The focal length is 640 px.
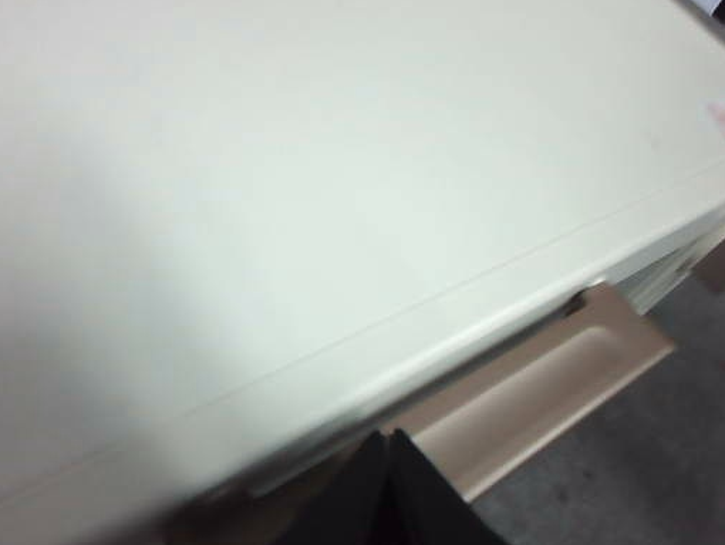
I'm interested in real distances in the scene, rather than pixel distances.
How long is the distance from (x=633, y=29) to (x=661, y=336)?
5.51 inches

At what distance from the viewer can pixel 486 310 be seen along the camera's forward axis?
14.9 centimetres

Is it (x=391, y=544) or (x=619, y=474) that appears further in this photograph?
(x=619, y=474)

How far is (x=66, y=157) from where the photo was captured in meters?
0.145

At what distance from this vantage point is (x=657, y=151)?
205 mm

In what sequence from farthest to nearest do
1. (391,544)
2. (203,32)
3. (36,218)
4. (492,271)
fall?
(203,32) → (492,271) → (36,218) → (391,544)

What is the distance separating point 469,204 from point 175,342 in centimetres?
8.2

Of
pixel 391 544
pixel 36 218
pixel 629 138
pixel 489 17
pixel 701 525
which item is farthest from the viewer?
pixel 701 525

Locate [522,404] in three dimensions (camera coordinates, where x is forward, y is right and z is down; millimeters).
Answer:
(150, 38, 31)

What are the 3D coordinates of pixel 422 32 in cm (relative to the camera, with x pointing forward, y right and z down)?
(21.1, 2.0, -7.8)

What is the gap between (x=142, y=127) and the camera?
0.155 m

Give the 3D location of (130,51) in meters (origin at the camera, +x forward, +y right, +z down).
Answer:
(0.169, -0.059, -0.056)

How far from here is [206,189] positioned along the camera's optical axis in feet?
0.487

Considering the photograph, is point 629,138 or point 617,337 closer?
point 617,337

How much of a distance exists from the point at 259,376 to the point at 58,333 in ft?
0.122

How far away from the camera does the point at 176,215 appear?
0.467ft

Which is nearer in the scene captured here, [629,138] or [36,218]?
[36,218]

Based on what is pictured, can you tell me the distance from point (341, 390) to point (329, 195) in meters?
0.051

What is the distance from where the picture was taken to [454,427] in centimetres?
14.2

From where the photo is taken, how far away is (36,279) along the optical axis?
4.99 inches

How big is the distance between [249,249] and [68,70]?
66 millimetres

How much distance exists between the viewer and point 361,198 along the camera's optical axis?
0.158 metres

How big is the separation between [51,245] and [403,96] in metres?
0.103
